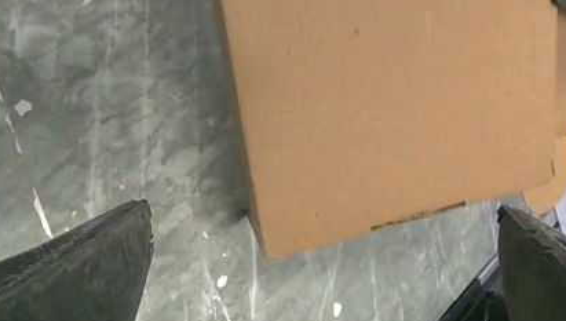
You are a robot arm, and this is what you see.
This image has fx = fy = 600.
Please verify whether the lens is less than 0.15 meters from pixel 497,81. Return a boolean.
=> False
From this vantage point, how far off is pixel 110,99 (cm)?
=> About 32 centimeters.
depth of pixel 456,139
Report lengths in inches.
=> About 12 inches.
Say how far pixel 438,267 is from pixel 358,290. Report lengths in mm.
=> About 126 millimeters.
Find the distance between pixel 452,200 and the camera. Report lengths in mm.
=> About 329 millimeters.
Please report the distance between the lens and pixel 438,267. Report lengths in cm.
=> About 53 centimeters.
